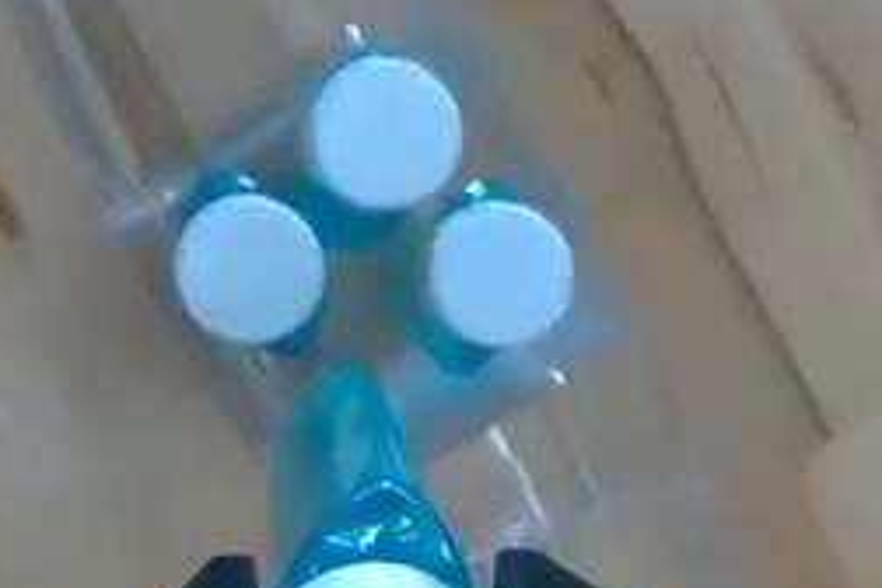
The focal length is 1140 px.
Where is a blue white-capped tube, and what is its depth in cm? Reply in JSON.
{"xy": [498, 253], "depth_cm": 17.5}
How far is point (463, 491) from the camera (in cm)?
28.2
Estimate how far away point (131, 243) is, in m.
0.27
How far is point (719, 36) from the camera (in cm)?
26.6
